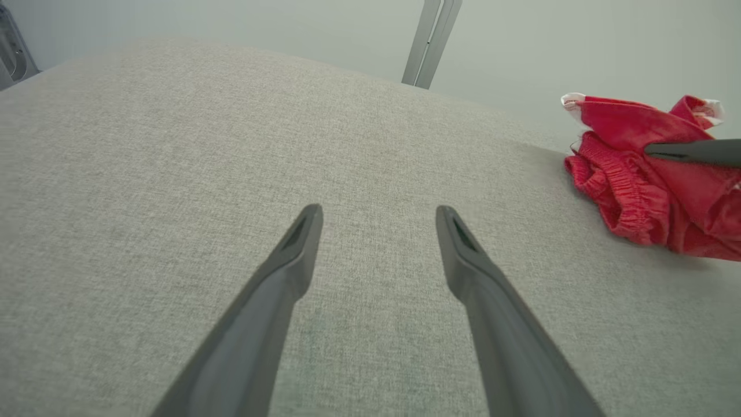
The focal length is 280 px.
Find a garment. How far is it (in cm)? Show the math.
Position in the image: (624, 191)
Edge pixels: (649, 245), (652, 106)
Span in the image = sqrt((652 - 649)**2 + (245 - 106)**2) = 139 px
Physical span ~ 11.9 cm
Depth = focal length * physical span / span in the image = 280 * 11.9 / 139 = 24.0 cm
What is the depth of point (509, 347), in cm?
5.8
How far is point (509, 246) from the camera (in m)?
0.206
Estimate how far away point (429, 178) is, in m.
0.240
